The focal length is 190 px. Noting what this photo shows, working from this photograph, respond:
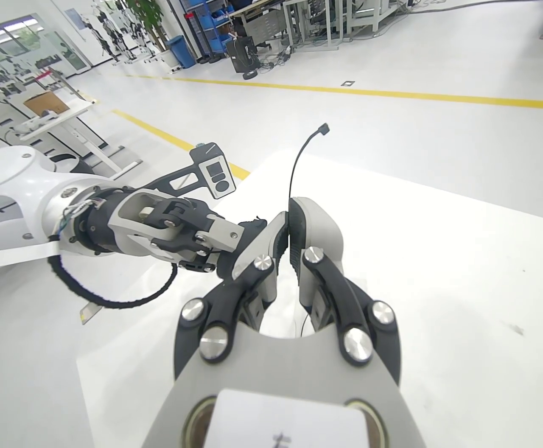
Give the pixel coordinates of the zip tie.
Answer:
(293, 169)

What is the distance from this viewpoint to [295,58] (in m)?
3.197

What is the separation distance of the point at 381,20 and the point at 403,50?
4.530 ft

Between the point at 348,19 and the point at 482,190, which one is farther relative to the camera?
the point at 348,19

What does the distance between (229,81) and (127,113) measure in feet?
6.788

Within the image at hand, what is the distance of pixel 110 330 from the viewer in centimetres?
33.5

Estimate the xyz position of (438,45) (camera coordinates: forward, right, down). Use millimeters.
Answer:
(2207, 1758, -1927)

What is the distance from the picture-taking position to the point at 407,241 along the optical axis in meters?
0.310

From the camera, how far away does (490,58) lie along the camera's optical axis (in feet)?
5.890

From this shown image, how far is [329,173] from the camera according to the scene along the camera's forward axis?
17.72 inches

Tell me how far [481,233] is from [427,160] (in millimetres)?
1257

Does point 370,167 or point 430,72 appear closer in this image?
point 370,167

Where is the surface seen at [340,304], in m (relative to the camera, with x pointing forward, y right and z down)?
(0.068, 0.019, 0.034)

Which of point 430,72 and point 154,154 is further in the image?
point 154,154

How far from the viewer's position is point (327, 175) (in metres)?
0.447

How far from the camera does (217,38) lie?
161.36 inches

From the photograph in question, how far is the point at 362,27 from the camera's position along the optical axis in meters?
3.103

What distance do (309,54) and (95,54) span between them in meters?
6.393
